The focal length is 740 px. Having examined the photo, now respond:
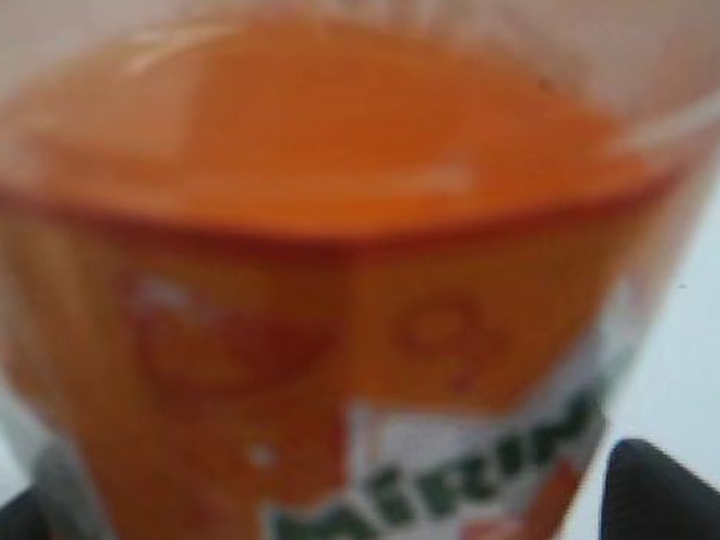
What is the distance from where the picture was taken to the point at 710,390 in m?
0.225

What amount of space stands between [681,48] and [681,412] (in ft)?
0.761

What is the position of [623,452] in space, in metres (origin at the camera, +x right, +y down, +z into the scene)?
(0.039, 0.027, 0.110)

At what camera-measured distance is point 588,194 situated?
28.4cm

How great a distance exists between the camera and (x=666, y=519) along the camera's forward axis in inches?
3.86

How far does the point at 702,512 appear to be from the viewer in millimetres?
94

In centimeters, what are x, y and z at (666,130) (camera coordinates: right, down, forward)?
(13.3, -6.1, 32.6)

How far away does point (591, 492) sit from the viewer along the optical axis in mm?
202

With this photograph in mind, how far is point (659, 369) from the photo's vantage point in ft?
0.756

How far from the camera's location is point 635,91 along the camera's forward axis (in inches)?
13.65

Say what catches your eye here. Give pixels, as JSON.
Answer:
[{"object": "bottle", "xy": [317, 304]}]

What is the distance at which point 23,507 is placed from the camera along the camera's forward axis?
0.096 meters
